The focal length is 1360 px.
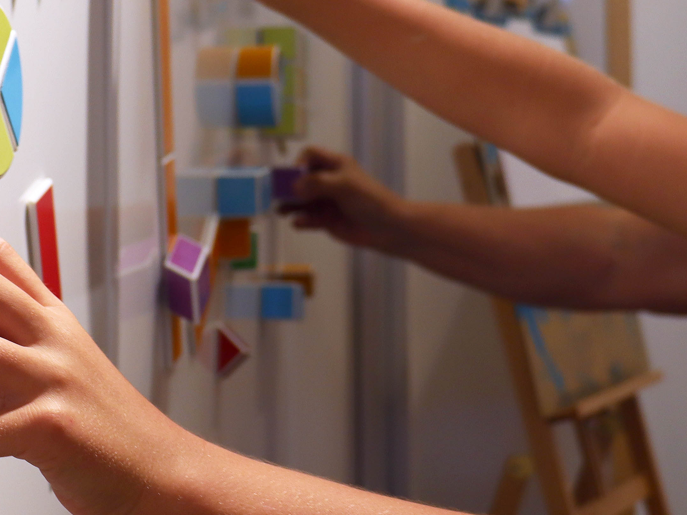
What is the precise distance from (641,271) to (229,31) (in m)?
0.74

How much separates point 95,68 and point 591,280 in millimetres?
1051

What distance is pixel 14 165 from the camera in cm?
64

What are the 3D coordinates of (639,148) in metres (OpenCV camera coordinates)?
(0.23, -0.09, 1.07)

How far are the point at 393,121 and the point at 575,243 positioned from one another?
620 mm

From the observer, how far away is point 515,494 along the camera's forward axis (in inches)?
87.5

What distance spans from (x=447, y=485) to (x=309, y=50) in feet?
3.65

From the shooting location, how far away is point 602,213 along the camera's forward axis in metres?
1.74

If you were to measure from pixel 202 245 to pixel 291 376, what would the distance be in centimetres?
45

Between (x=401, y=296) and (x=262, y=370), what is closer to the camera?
(x=262, y=370)

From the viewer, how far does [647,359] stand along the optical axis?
2440mm

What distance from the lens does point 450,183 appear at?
2376 millimetres

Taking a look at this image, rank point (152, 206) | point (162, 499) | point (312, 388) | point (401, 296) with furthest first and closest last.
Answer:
point (401, 296) > point (312, 388) > point (152, 206) > point (162, 499)

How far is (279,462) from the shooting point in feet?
4.48

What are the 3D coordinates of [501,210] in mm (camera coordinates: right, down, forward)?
(194, -59, 1701)

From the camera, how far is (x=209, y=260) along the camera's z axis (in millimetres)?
1060

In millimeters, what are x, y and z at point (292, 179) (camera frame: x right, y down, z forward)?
(-54, -82, 1413)

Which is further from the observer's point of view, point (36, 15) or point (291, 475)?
point (36, 15)

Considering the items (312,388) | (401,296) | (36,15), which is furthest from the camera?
(401,296)

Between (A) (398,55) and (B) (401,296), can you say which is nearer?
(A) (398,55)

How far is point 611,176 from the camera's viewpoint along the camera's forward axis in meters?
1.08

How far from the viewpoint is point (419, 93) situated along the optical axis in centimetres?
107

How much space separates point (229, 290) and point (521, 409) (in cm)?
101
